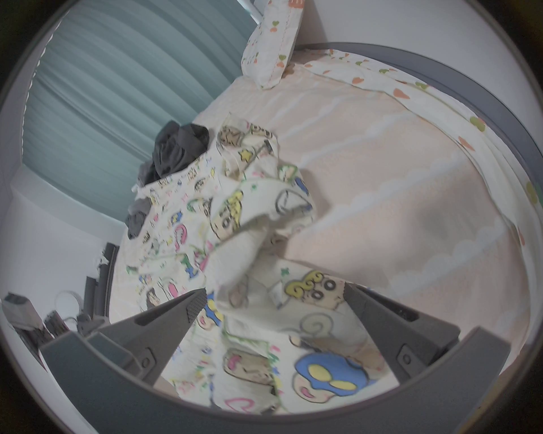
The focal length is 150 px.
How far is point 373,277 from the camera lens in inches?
3.56

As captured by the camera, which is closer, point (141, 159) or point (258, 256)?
point (258, 256)

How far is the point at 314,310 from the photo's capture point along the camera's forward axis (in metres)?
0.089

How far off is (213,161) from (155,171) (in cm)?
31.5

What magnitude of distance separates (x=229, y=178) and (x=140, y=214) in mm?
610

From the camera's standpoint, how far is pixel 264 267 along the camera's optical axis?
0.126m

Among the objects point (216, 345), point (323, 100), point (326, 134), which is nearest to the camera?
point (216, 345)

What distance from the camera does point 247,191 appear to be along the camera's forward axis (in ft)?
0.414

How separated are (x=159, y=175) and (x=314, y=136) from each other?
1.531 ft

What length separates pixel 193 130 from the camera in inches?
14.52

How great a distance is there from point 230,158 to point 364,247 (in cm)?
18.2

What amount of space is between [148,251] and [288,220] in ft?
1.267

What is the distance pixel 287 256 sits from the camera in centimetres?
13.5

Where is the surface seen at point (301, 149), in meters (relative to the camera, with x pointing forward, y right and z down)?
(0.179, 0.040, -0.089)

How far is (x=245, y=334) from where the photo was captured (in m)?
0.104

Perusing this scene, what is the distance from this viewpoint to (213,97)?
3.441 ft

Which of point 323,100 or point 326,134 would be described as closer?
point 326,134

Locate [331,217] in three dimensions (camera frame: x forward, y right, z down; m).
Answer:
(0.129, 0.056, 0.000)

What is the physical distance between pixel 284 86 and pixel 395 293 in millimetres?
468

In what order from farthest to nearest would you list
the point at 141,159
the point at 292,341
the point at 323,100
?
1. the point at 141,159
2. the point at 323,100
3. the point at 292,341

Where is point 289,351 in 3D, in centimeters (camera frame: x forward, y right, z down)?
(7.6, 1.3, 9.0)

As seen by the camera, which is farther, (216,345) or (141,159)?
(141,159)

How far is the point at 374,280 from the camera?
0.089 metres
